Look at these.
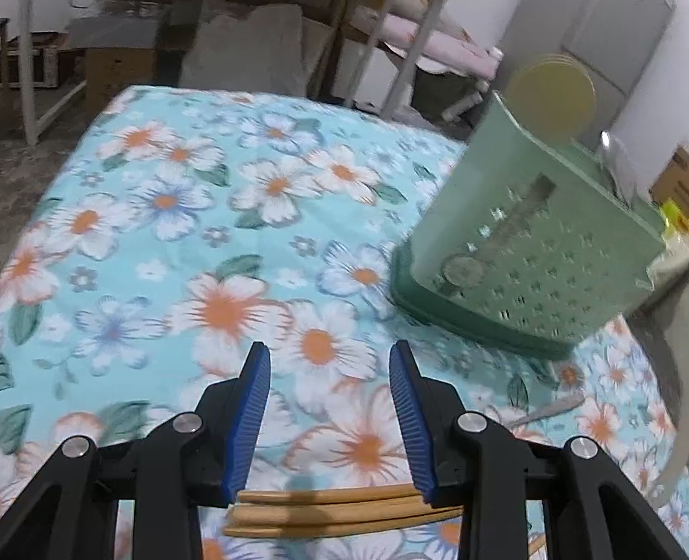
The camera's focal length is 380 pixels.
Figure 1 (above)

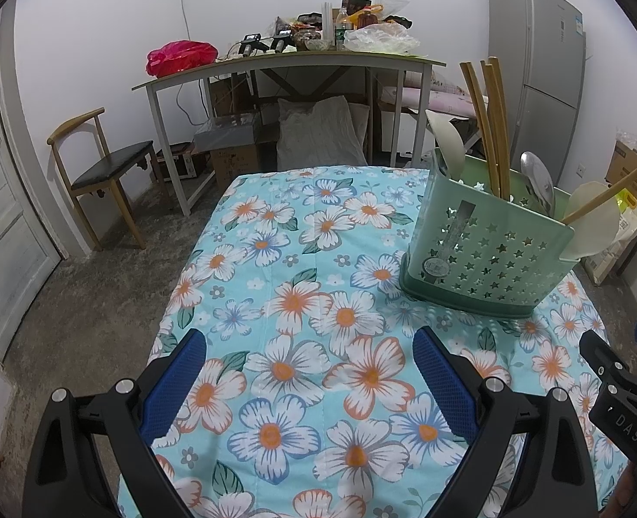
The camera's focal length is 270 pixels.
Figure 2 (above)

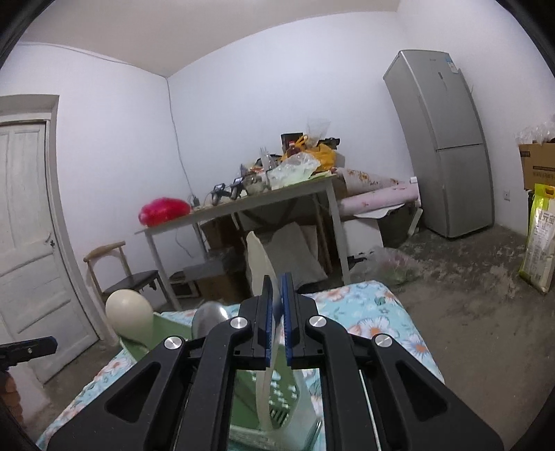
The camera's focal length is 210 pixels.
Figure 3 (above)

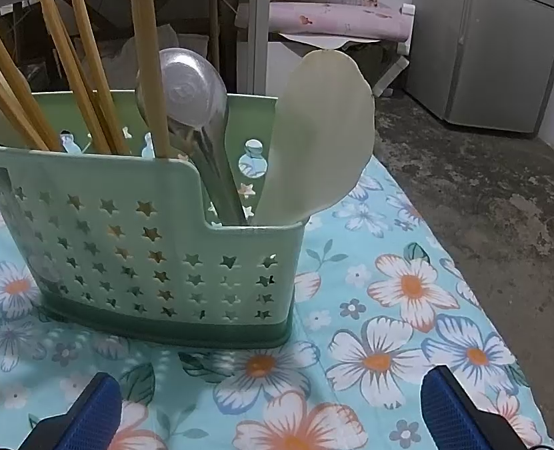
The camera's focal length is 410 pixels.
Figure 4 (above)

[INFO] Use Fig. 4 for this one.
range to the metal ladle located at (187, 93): 7.5 inches
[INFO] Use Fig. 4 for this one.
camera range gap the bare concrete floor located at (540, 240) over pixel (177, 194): 39.9 inches
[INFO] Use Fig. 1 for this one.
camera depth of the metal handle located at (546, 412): 9.1 inches
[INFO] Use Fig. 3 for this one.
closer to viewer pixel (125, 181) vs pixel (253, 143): pixel (125, 181)
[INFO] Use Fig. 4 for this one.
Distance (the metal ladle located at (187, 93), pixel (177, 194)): 2.2 inches
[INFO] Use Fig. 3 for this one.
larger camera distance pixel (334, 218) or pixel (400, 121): pixel (400, 121)
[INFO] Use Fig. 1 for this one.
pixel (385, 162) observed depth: 13.5 inches
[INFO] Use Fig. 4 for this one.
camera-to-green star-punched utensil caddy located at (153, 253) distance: 7.8 inches
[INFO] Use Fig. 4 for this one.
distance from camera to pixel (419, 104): 81.2 inches
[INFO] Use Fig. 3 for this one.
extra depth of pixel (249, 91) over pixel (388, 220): 14.0 inches
